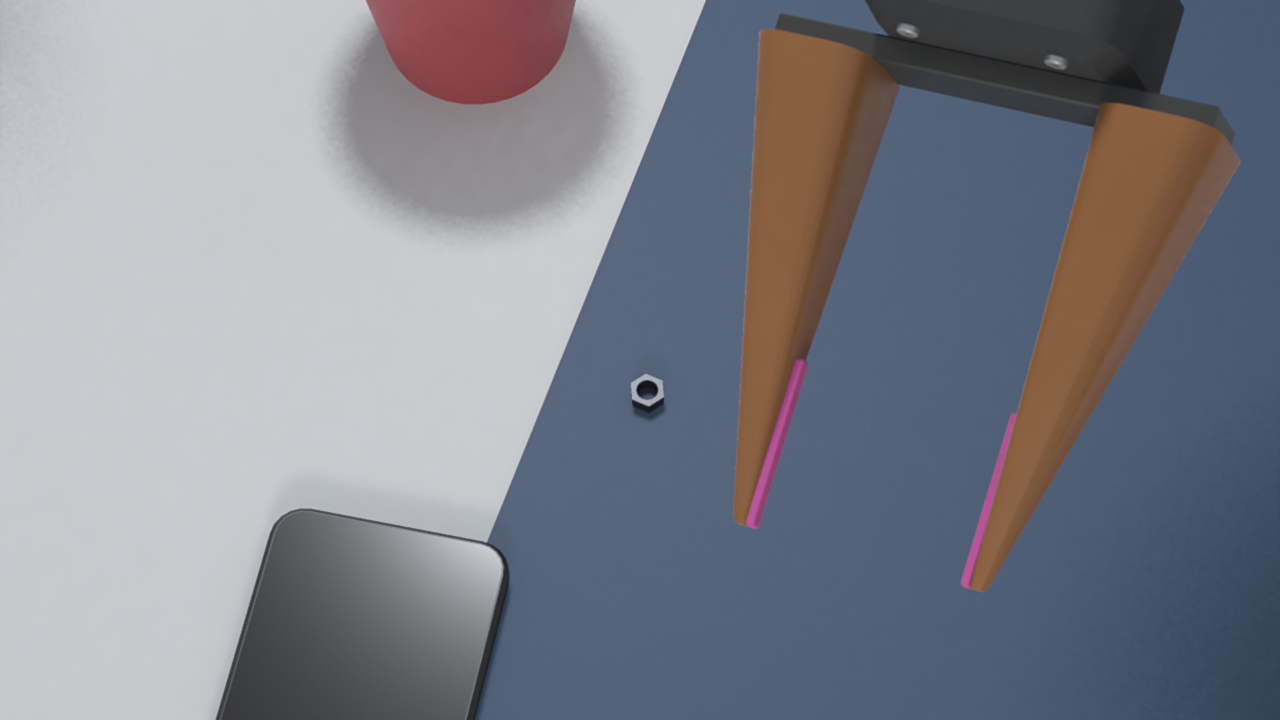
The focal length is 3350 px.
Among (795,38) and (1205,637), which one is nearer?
(795,38)

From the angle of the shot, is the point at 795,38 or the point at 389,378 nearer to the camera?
the point at 795,38

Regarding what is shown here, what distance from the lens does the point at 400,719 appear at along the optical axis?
0.964 m

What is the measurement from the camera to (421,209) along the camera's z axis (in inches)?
41.52

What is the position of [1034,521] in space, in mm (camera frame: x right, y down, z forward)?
(118, 48, 1001)

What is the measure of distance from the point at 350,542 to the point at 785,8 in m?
0.235

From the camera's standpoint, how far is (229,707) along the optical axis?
0.967 m

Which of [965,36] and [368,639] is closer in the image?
[965,36]

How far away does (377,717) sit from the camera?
3.165 ft

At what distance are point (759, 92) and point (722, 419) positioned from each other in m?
0.289

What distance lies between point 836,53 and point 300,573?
32.0 centimetres

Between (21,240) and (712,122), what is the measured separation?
0.221m

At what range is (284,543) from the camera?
991 millimetres

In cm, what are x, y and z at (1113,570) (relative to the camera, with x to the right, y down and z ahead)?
(14.0, 6.2, 99.3)

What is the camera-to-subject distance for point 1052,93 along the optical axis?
72.0 cm

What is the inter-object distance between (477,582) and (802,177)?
0.286 meters

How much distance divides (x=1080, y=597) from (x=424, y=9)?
0.863 ft

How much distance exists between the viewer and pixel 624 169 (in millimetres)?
1061

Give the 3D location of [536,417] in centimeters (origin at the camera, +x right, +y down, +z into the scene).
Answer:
(-3.2, 1.8, 102.0)

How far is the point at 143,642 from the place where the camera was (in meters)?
0.986

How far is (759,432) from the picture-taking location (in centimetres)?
73.1
